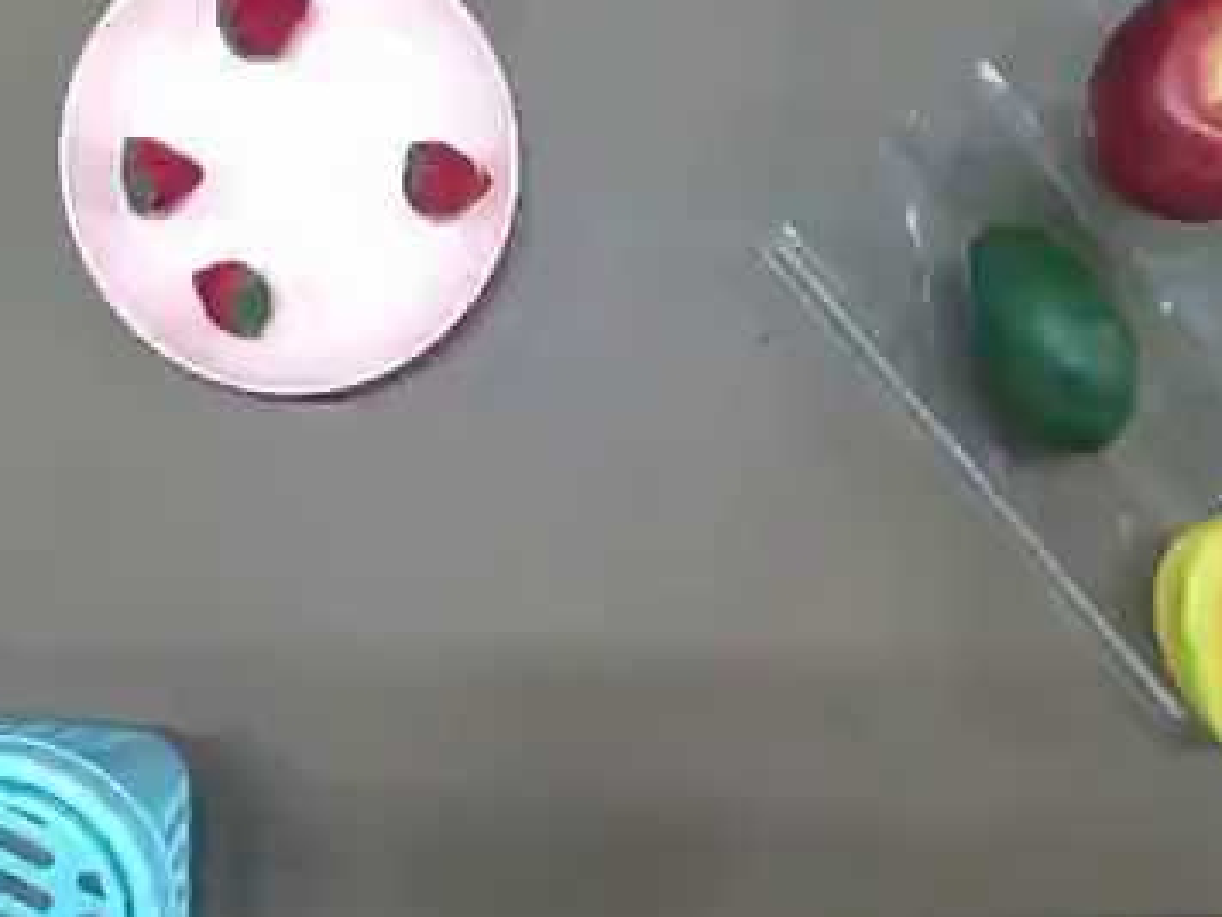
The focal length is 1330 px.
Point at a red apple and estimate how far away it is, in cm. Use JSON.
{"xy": [1216, 87], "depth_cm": 43.2}
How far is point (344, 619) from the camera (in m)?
0.622
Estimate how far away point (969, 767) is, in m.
0.627
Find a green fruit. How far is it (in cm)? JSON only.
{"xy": [1055, 345], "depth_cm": 51.7}
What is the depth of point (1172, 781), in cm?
62.6
